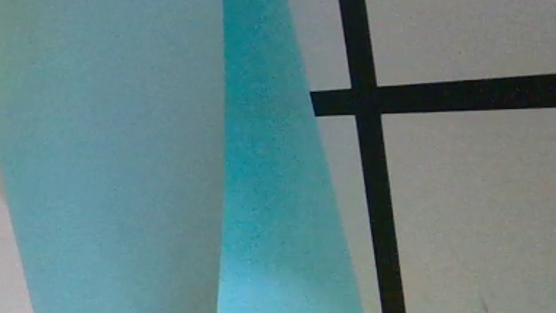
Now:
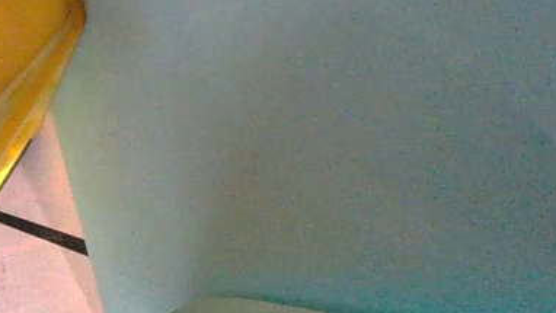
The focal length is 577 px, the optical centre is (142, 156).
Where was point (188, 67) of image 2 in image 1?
out of view
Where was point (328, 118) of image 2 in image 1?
out of view
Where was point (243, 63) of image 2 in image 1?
out of view
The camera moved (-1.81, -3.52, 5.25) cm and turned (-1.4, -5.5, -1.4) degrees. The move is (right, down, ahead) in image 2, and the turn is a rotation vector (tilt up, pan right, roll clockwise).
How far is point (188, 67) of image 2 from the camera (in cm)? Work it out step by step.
Same point in image 1: out of view, so can't triangulate
Depth ≈ 8.1 cm
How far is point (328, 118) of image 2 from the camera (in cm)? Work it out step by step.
Same point in image 1: out of view, so can't triangulate
Depth ≈ 6.4 cm
